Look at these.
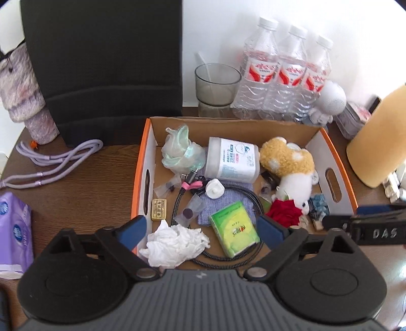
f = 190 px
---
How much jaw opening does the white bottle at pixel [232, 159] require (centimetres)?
8.3 centimeters
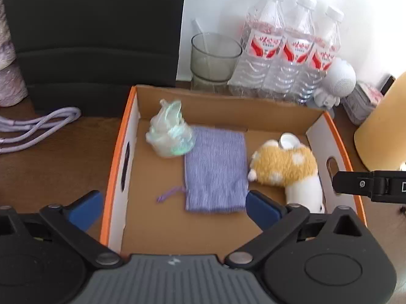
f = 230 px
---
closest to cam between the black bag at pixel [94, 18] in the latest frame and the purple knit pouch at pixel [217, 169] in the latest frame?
The black bag
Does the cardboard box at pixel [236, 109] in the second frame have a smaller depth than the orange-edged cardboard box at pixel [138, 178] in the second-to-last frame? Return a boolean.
False
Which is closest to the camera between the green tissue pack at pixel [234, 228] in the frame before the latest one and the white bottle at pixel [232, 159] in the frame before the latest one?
The green tissue pack
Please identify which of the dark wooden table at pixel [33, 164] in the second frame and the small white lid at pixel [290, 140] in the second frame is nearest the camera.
The dark wooden table
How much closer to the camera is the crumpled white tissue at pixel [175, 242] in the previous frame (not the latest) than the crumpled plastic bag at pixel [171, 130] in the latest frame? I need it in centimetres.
8.3 centimeters
